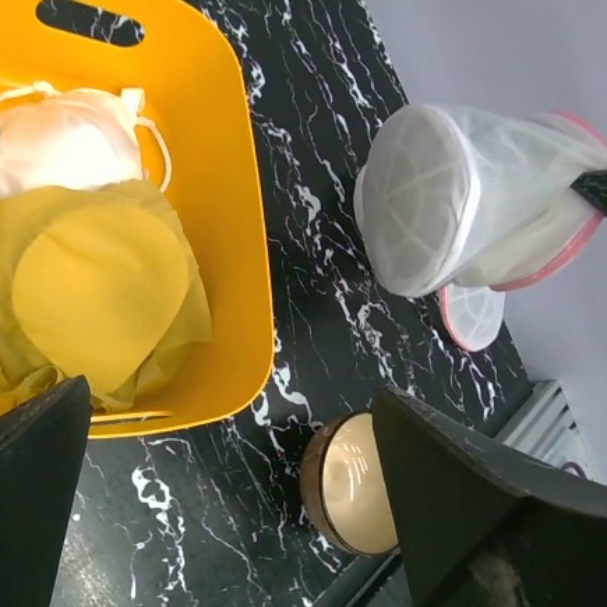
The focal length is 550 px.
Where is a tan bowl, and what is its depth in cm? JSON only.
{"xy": [342, 482], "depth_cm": 54.1}
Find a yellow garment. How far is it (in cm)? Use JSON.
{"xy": [94, 290], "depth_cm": 40.0}
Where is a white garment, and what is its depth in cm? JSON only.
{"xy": [69, 140], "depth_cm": 38.6}
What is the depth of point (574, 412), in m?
0.823
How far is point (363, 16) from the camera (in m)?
0.727
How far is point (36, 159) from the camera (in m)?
0.375
